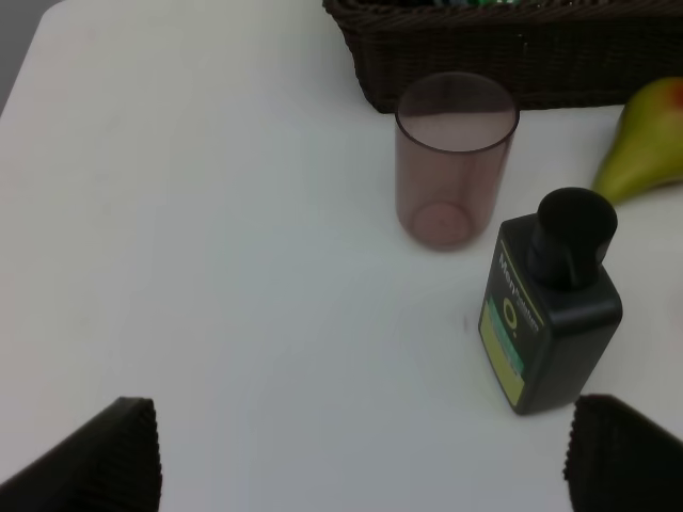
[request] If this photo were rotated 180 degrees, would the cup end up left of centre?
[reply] yes
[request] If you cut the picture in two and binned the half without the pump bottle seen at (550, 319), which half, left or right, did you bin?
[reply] left
